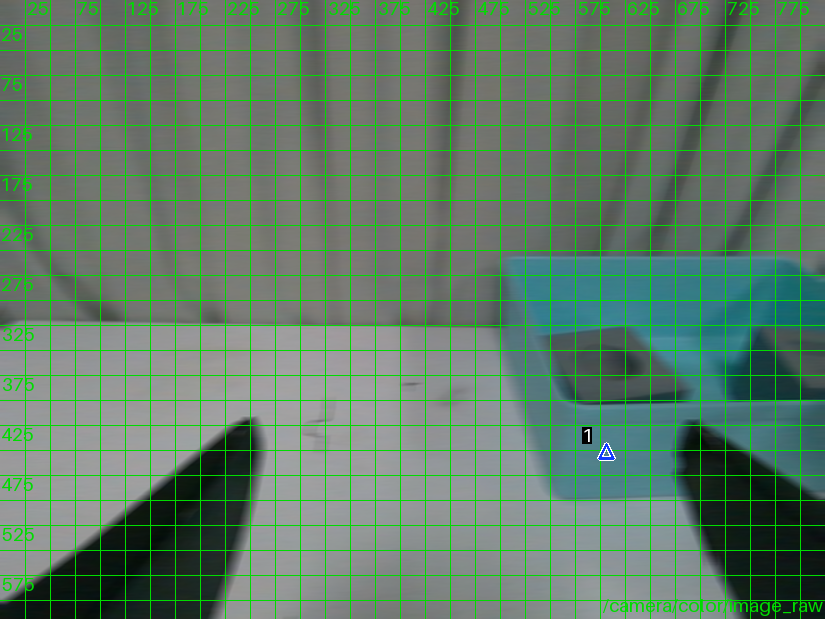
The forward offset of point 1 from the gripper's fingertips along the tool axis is 191 mm.
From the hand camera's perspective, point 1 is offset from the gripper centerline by 197 mm down.
